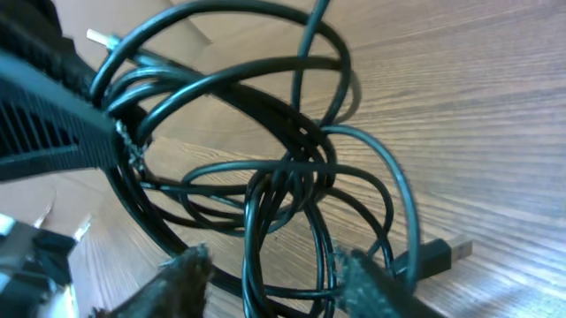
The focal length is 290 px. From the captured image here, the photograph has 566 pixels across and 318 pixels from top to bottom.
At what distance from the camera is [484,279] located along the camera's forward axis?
206mm

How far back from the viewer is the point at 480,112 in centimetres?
26.9

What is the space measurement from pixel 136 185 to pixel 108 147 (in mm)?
23

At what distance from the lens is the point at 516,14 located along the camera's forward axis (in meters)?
0.297

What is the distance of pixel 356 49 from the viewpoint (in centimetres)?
44.3

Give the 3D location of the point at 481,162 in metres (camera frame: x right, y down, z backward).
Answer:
(0.174, 0.005, -0.247)

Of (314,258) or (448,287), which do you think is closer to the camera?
(448,287)

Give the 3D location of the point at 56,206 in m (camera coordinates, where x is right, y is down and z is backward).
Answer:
(-0.639, 0.138, -0.809)

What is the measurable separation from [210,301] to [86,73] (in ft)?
1.146

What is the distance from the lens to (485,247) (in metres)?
0.215

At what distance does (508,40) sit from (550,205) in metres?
0.179

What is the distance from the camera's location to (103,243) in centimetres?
71.0

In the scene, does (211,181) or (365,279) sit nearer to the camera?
(365,279)

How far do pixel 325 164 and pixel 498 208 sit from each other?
184mm

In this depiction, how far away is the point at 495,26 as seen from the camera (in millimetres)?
306

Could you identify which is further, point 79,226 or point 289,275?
point 79,226

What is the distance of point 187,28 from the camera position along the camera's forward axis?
3.251ft

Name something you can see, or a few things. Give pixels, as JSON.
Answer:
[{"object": "plug", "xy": [439, 253]}]
